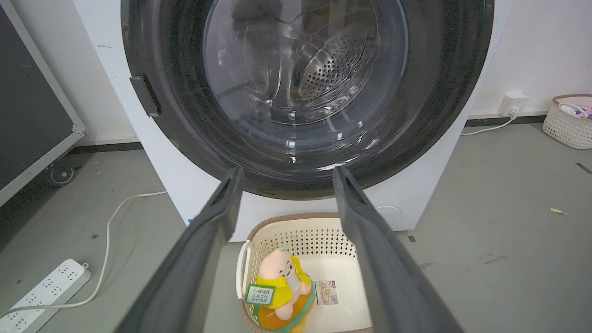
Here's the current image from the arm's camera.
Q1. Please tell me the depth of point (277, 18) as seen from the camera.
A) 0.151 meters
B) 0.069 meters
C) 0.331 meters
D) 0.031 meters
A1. C) 0.331 meters

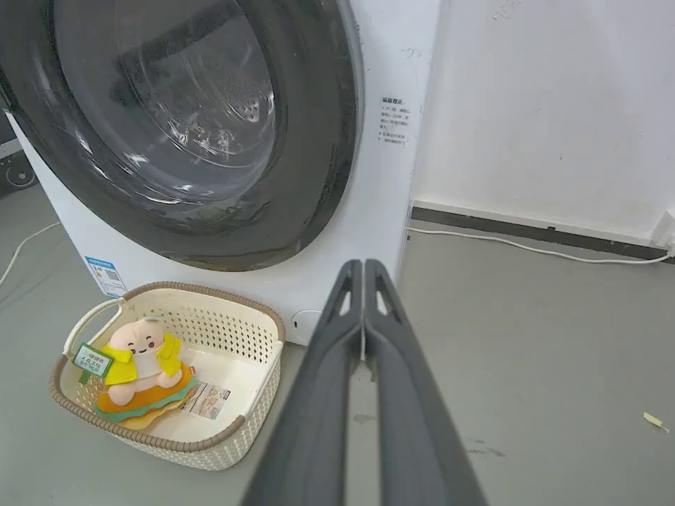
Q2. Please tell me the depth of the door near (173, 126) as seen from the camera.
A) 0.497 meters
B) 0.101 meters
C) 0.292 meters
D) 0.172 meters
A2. A) 0.497 meters

